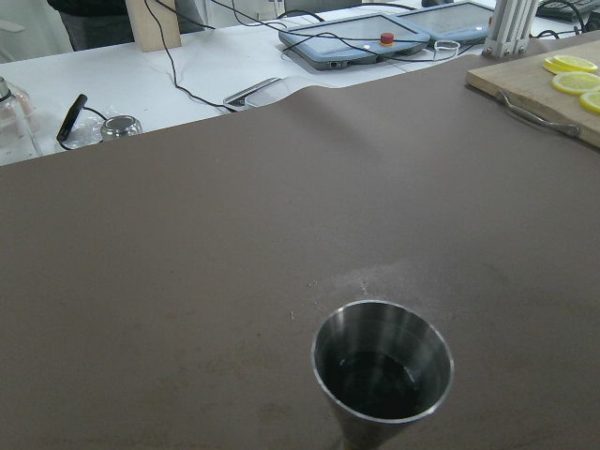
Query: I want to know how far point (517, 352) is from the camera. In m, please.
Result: Around 0.283 m.
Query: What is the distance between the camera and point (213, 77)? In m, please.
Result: Estimated at 0.903 m.
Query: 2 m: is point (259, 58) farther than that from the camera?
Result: No.
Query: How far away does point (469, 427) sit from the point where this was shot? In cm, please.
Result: The camera is 24.5 cm from point (469, 427).
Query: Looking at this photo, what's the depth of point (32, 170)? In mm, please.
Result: Point (32, 170) sits about 450 mm away.
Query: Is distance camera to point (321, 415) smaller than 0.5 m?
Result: Yes.
